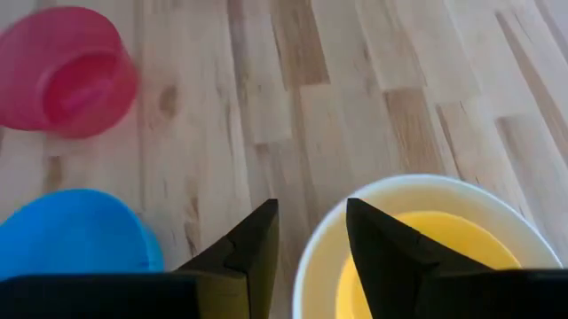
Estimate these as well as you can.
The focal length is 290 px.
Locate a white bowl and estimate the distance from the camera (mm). 311,244, 172 millimeters
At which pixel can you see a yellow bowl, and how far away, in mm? 453,232, 190 millimeters
